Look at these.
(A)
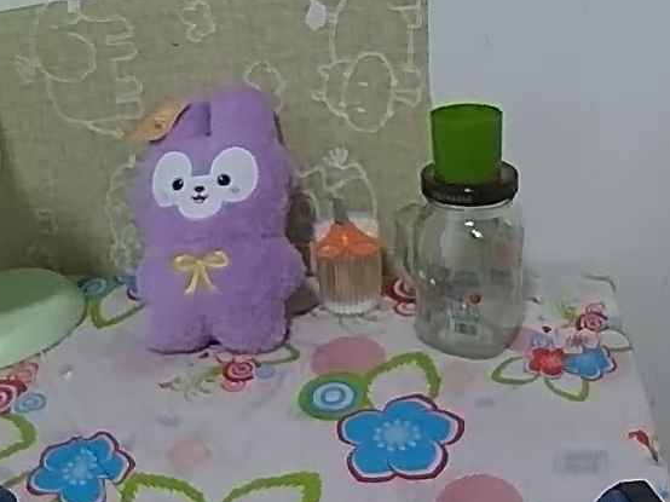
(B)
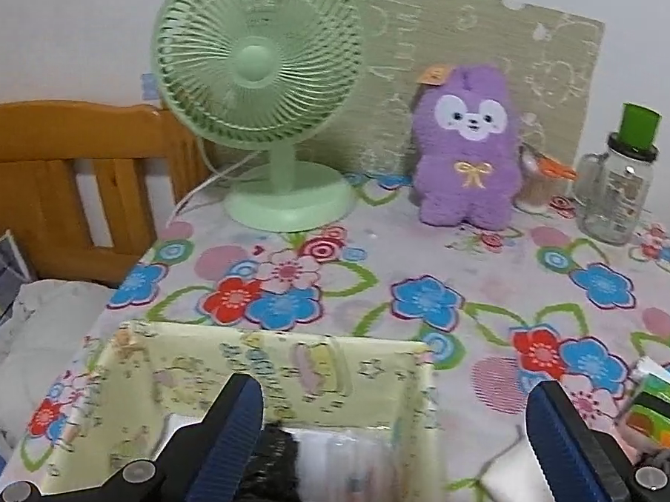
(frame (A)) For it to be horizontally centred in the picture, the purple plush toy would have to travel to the right.
